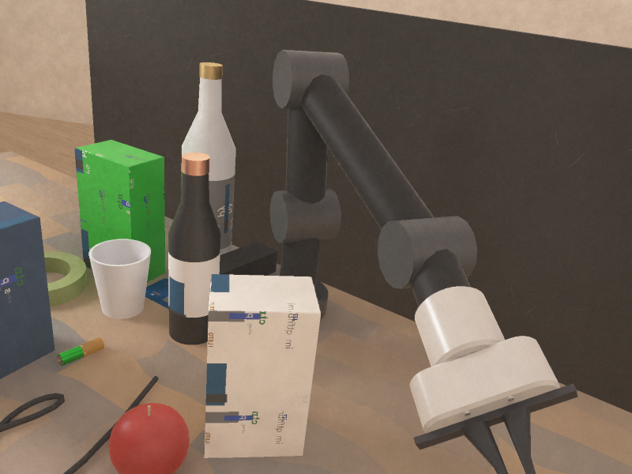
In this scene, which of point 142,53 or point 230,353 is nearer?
point 230,353

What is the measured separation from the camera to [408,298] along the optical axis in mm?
1055

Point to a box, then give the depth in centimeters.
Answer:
(122, 198), 74.2 centimeters

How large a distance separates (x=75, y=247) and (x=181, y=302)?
0.311 metres

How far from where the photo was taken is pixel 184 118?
4.049 feet

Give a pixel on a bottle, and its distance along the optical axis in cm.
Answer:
[192,253], 64.0 cm

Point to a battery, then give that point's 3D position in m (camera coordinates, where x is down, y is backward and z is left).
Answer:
[80,351], at (0.130, -0.643, 0.268)

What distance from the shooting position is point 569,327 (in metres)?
0.904

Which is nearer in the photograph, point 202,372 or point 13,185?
point 202,372

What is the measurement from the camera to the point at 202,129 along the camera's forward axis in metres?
0.769

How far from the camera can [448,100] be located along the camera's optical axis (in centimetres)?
89.9

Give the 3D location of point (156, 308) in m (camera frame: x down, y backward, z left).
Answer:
(0.096, -0.757, 0.214)

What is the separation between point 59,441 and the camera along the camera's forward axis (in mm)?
540

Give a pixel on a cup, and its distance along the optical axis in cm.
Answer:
(121, 280), 69.4 cm

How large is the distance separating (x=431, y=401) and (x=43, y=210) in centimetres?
81.0

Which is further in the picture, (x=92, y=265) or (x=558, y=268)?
(x=558, y=268)

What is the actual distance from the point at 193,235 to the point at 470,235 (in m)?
0.299

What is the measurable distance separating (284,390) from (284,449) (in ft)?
0.241

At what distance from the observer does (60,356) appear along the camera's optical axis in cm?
62.9

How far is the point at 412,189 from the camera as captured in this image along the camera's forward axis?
576 mm

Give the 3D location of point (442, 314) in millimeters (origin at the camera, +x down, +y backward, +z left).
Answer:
(65, -473, -105)
